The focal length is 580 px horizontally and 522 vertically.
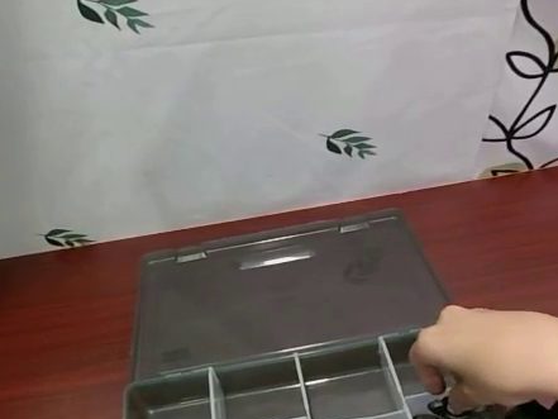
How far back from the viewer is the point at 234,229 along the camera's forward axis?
0.706 meters

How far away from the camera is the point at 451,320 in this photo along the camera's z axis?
35.3cm

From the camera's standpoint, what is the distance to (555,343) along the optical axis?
30.8cm

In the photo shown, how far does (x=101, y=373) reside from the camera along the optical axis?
561mm

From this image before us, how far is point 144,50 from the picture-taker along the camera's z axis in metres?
0.517

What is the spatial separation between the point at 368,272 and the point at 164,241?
27.1 cm

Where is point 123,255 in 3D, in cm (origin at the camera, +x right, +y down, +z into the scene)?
(-18.4, 6.1, 68.7)

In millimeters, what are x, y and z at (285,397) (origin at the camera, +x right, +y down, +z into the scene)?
(6, 190, 522)

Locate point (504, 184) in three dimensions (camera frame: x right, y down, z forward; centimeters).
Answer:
(26.7, -3.2, 69.5)

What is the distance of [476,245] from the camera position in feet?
2.065

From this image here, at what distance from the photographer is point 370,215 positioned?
26.21 inches

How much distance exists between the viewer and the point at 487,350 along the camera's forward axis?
31.5 centimetres

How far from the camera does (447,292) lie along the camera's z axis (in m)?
0.554
